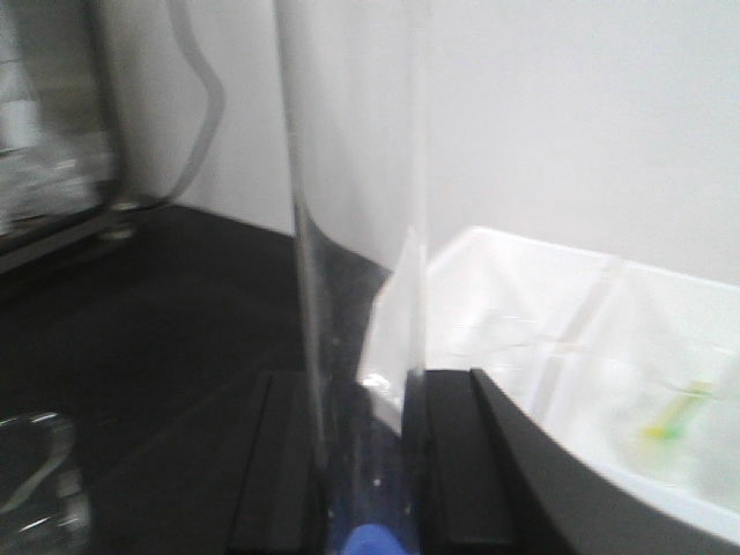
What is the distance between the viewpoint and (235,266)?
867 mm

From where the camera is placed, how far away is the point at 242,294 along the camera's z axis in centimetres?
78.7

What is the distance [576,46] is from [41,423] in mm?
639

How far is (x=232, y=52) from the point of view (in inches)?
31.95

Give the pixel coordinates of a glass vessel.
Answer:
[35,464]

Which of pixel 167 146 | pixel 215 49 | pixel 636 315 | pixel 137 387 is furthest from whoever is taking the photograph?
pixel 167 146

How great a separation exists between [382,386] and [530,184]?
1.875 ft

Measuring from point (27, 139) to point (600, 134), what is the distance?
74.4 cm

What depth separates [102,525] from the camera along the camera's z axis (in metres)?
0.45

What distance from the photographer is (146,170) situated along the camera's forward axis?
988 millimetres

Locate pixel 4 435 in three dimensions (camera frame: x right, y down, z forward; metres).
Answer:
(-0.348, 0.166, 0.545)

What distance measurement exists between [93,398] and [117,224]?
391 millimetres

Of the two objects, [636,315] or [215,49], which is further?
[215,49]

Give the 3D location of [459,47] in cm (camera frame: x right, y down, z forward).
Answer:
(9.8, -23.2, 62.3)

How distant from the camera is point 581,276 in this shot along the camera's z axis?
60.6 centimetres

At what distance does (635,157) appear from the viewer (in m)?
0.57

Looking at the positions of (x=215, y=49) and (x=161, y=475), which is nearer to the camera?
(x=161, y=475)

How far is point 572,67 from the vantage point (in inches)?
22.37

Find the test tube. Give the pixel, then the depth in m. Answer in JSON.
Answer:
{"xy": [353, 208], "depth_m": 0.089}
